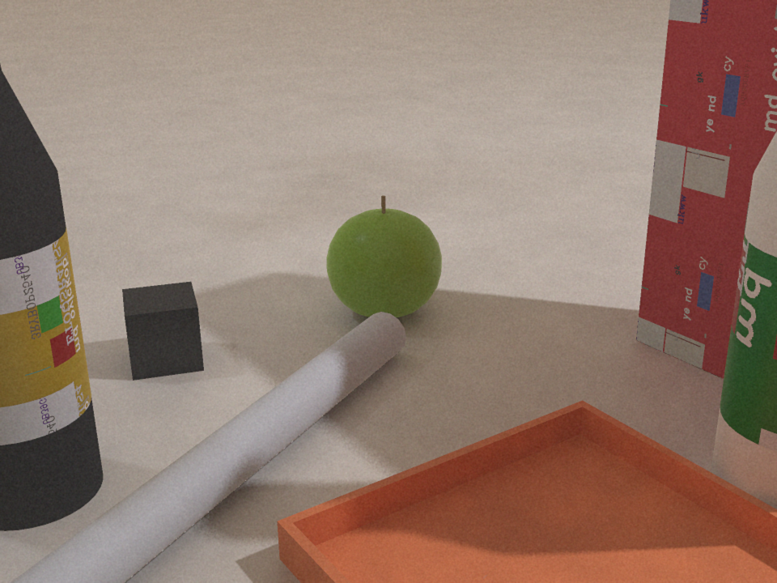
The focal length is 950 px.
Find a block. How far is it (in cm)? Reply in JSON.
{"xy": [163, 330], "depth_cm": 49.4}
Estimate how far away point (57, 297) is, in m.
0.36
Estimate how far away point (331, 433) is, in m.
0.45
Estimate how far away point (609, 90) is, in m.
1.21
